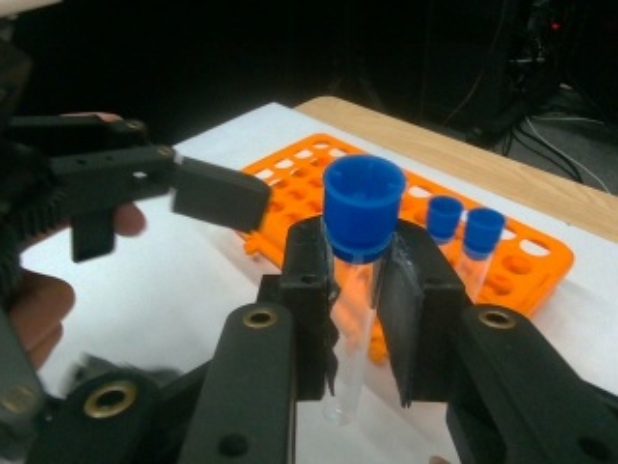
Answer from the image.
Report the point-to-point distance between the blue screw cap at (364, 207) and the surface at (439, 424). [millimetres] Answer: Approx. 208 millimeters
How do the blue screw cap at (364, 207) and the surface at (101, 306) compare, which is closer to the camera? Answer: The blue screw cap at (364, 207)
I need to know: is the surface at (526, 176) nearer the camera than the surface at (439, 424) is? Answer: No
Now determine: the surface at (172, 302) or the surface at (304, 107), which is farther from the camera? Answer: The surface at (304, 107)
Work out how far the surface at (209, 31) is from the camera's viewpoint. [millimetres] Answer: Approx. 1152 millimeters
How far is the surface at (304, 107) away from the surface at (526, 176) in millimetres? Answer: Approx. 319 millimeters
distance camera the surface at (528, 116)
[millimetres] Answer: Approx. 1760 millimeters
